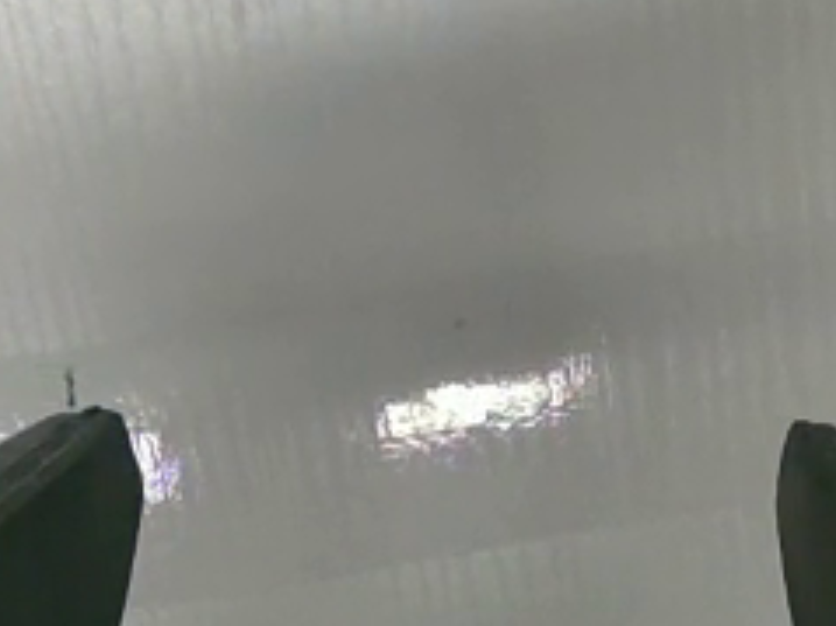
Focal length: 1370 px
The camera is 22.6 cm above the work surface.
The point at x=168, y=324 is 0.0 cm above the work surface.
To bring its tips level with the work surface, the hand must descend 8.3 cm.
